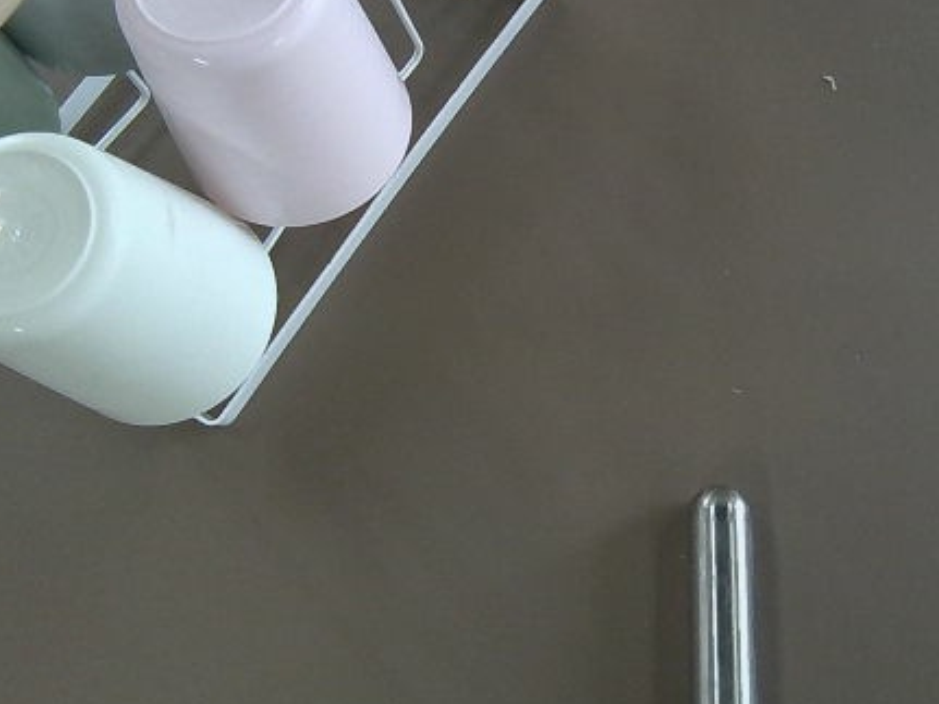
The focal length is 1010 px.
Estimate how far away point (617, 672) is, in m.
0.393
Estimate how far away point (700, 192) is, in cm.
42.8
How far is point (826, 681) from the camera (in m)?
0.393
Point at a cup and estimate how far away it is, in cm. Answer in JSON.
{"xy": [279, 96], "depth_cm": 27.9}
